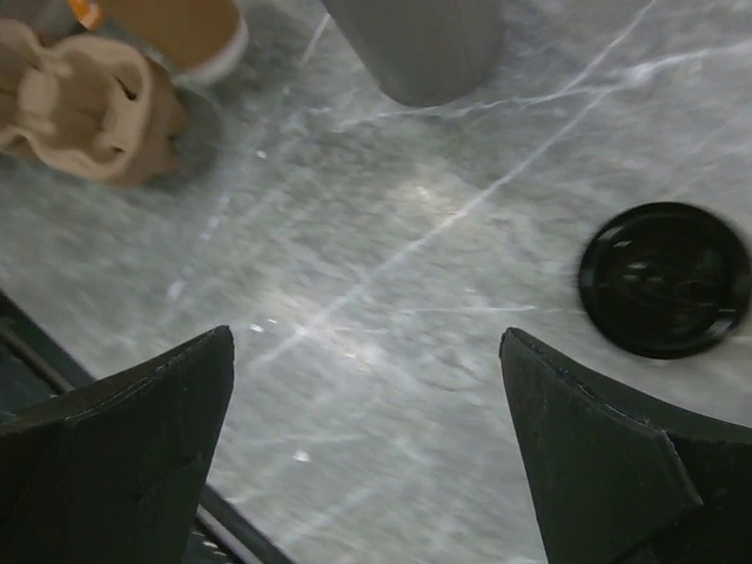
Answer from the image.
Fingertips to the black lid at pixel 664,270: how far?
21.5 centimetres
